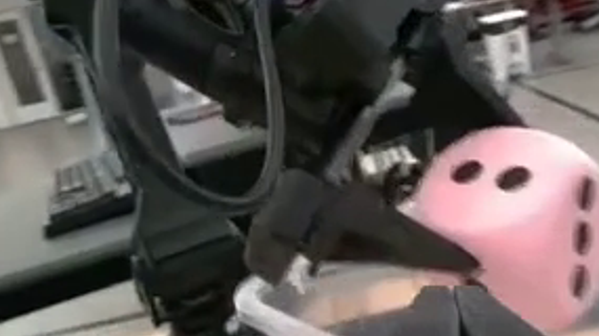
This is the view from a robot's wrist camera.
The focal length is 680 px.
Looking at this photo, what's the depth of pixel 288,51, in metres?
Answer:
0.302
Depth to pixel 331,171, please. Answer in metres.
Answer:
0.314
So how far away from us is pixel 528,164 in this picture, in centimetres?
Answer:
31.5
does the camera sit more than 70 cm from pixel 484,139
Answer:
No.
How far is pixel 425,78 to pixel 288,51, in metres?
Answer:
0.096
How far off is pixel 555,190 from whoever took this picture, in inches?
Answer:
12.0
